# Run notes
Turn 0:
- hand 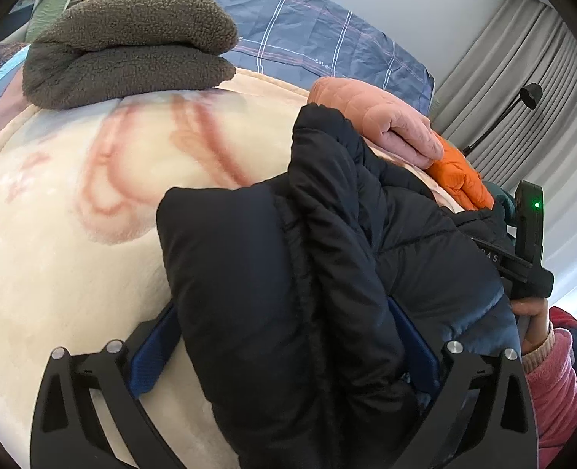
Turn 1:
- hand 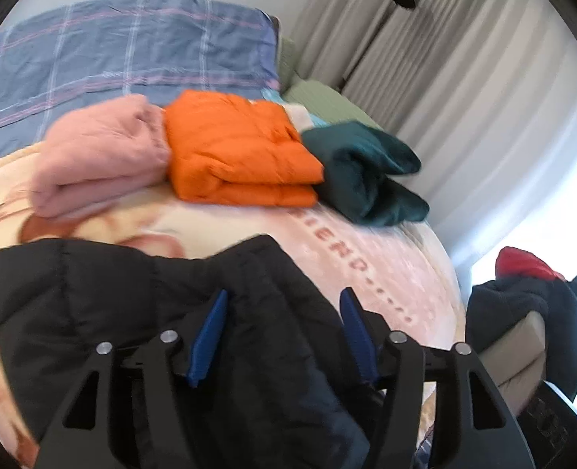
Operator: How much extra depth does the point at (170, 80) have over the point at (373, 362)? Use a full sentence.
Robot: The depth offset of the point at (170, 80) relative to the point at (373, 362) is 57.8 centimeters.
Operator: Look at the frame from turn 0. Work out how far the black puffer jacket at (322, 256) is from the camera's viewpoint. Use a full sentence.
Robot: Seen from the camera, the black puffer jacket at (322, 256) lies at a depth of 8.7 centimeters.
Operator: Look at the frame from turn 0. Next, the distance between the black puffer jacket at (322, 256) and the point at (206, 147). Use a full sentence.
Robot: A string stretched from the black puffer jacket at (322, 256) to the point at (206, 147) would measure 12.9 centimeters.
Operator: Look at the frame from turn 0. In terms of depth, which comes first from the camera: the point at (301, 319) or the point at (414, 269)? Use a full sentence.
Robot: Of the point at (301, 319) and the point at (414, 269), the camera is closer to the point at (301, 319).
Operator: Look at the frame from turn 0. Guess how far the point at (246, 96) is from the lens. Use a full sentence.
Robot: The depth of the point at (246, 96) is 25.6 centimeters.
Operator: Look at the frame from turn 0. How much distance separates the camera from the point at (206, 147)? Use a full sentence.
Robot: The camera is separated from the point at (206, 147) by 16.2 centimeters.
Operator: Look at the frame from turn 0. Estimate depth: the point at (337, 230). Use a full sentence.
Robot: The camera is separated from the point at (337, 230) by 8.8 centimeters.
